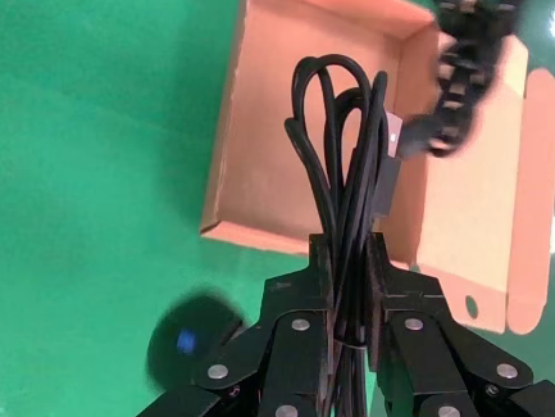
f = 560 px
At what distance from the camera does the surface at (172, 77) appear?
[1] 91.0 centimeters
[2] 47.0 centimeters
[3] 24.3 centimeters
2
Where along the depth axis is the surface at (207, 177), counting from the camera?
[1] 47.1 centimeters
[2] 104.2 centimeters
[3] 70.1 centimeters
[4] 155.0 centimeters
1
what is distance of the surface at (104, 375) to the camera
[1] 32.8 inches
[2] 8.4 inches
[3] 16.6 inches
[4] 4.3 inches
3
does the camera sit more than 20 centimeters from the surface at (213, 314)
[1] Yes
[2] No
1
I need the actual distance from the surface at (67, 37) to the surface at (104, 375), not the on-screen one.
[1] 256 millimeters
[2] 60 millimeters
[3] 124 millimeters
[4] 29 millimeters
1
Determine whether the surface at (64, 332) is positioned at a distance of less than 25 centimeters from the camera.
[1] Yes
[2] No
2
